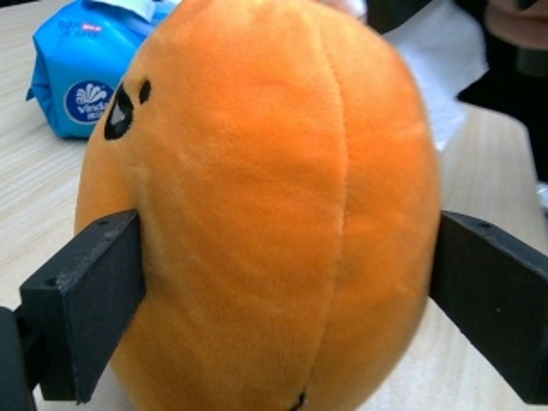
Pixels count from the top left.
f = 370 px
The image puts the spot at pixel <252, 33> at a depth of 7.2 centimetres.
Looking at the spot at pixel <26, 33> and the spot at pixel <271, 233>, the one further back is the spot at pixel <26, 33>.
The real-world distance between the spot at pixel <271, 233> and the spot at pixel <24, 105> is approximately 29.4 centimetres.
Between the spot at pixel <24, 105> and the spot at pixel <233, 161>, the greater distance from the camera belongs to the spot at pixel <24, 105>.
Along the camera's viewing axis, the spot at pixel <530, 213> is 26.6 centimetres out.
Going straight from the spot at pixel <530, 213> to the spot at pixel <233, 161> covers 27.0 centimetres.
The z-distance from the camera to the spot at pixel <321, 326> is 7.0 centimetres.
